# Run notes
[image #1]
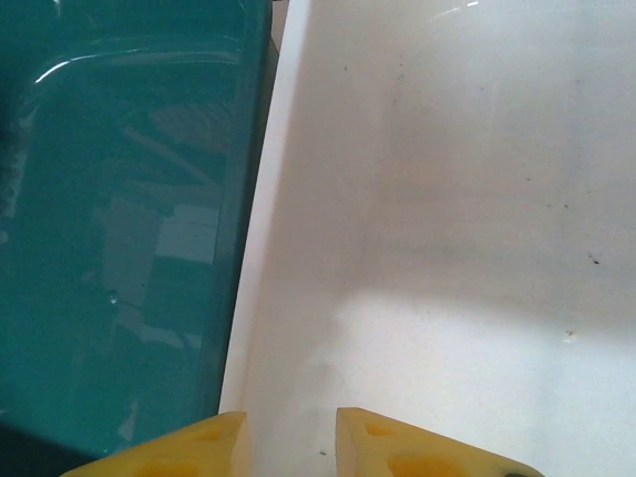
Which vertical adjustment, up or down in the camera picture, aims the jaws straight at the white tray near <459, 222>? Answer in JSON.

{"estimate": "up"}

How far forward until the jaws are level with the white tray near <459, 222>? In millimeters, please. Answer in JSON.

{"estimate_mm": 66}

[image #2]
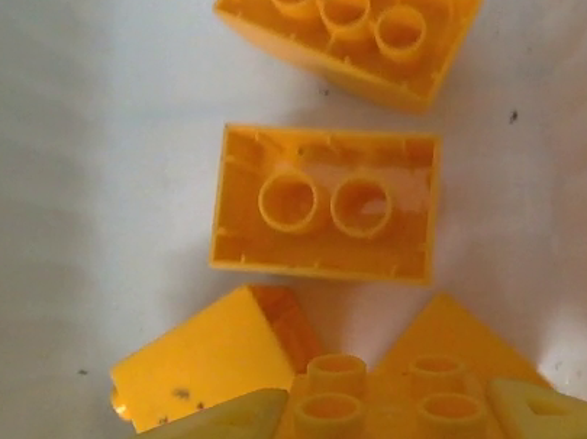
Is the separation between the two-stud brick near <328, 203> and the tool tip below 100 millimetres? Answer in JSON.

{"estimate": true}

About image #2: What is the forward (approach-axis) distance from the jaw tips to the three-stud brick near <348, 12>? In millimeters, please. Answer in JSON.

{"estimate_mm": 88}

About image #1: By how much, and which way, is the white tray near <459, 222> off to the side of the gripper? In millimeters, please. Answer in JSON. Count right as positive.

{"right_mm": 56}

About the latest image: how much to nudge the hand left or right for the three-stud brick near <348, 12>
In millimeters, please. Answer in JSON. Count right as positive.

{"right_mm": -9}

